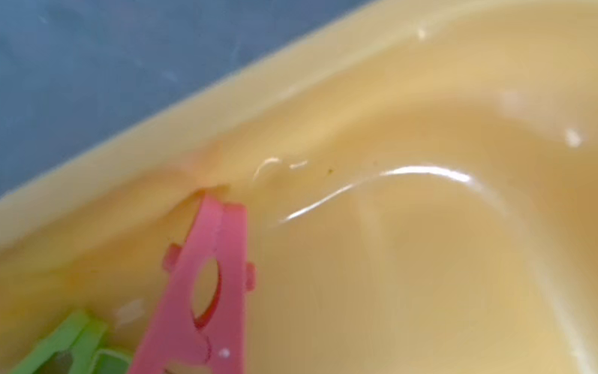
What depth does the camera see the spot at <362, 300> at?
approximately 0.128 metres
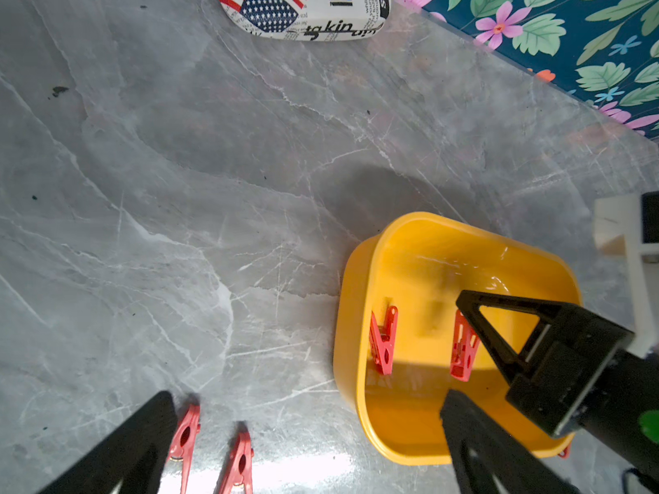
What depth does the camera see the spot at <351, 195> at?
approximately 0.263 metres
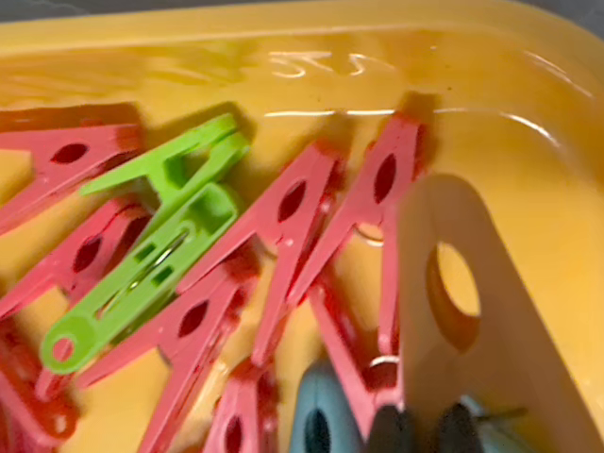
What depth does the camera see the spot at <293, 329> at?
approximately 0.187 metres
